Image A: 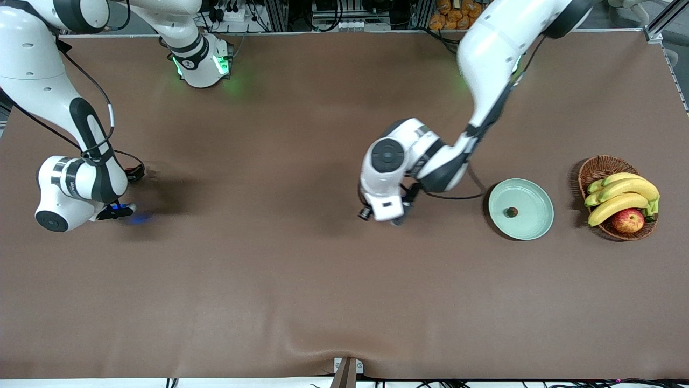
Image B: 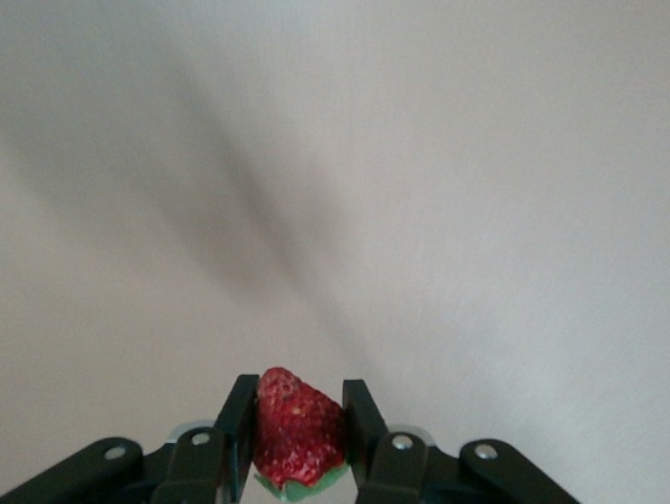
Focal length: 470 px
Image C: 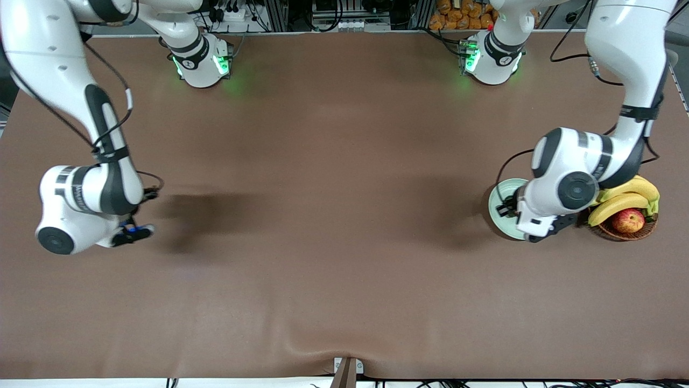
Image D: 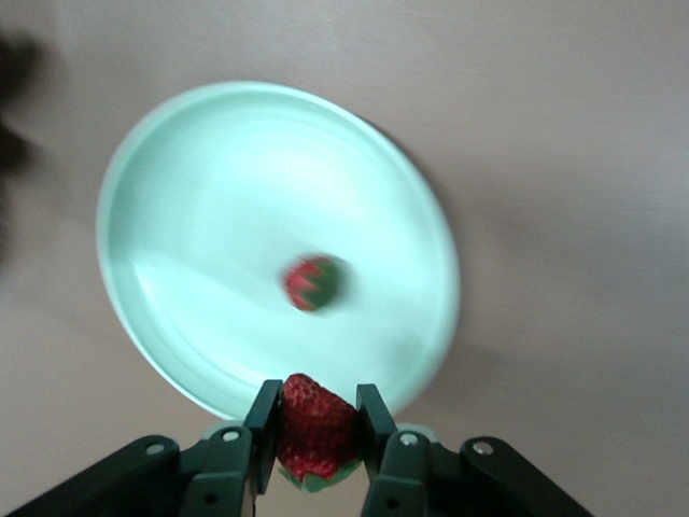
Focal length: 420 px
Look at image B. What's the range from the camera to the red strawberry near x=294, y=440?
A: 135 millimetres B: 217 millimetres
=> A: 135 millimetres
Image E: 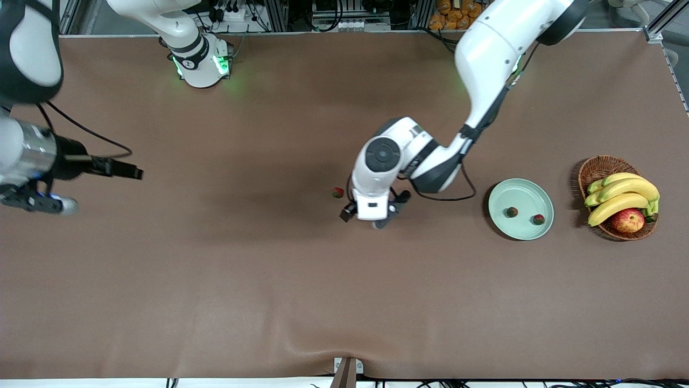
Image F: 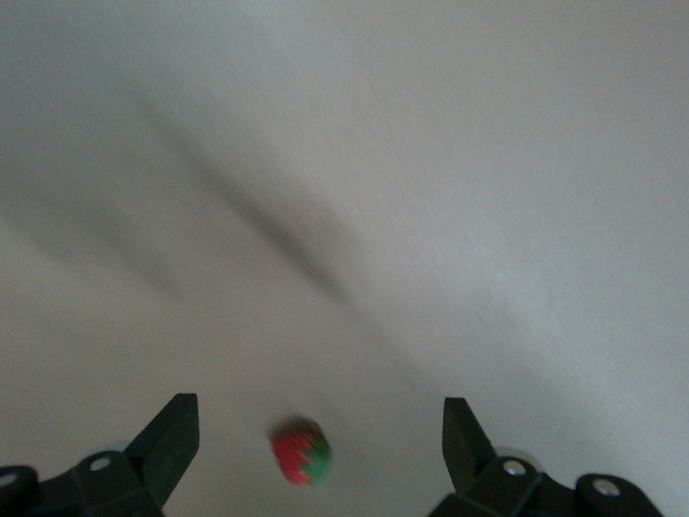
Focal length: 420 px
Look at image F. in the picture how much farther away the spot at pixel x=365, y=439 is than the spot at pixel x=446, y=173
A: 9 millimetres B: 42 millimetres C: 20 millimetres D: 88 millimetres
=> B: 42 millimetres
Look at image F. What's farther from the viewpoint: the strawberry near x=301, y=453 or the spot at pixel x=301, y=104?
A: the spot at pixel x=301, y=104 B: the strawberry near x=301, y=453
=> B: the strawberry near x=301, y=453
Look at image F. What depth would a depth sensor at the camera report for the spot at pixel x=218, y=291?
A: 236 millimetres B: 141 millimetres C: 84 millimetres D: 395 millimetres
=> A: 236 millimetres
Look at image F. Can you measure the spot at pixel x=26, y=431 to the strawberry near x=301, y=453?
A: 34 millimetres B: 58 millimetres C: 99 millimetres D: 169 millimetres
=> D: 169 millimetres
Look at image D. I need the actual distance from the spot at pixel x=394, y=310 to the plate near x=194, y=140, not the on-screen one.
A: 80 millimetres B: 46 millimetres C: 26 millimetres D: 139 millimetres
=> D: 139 millimetres
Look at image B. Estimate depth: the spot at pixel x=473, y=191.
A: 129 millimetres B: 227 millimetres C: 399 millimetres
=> B: 227 millimetres
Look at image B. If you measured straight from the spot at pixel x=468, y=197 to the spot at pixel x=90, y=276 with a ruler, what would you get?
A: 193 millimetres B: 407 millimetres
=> A: 193 millimetres
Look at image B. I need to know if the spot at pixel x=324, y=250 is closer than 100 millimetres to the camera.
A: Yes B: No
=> B: No
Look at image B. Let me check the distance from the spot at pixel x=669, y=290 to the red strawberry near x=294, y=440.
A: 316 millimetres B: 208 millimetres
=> B: 208 millimetres
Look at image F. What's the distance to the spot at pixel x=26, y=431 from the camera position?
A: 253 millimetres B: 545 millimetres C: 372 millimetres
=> A: 253 millimetres
